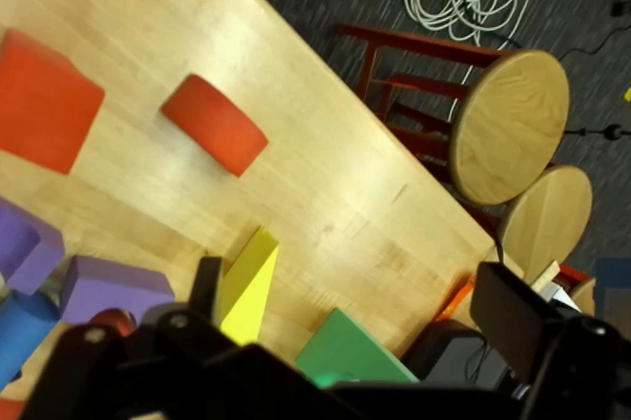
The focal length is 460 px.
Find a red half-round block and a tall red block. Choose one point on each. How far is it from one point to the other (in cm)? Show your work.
Red half-round block: at (215, 125), depth ≈ 31.8 cm
Tall red block: at (36, 104), depth ≈ 16.2 cm
Gap in the image plane ≈ 5.3 cm
Depth gap = 31.8 − 16.2 = 15.6 cm
Straight-line distance = √(gap in the image plane² + depth gap²) = √(5.3² + 15.6²) = 16.5 cm
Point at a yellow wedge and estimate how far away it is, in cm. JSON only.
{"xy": [247, 291], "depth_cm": 37.2}
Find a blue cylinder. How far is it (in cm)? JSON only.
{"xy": [2, 348], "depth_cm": 31.1}
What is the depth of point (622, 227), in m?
3.197
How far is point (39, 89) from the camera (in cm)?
16.1
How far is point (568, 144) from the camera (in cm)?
253.2
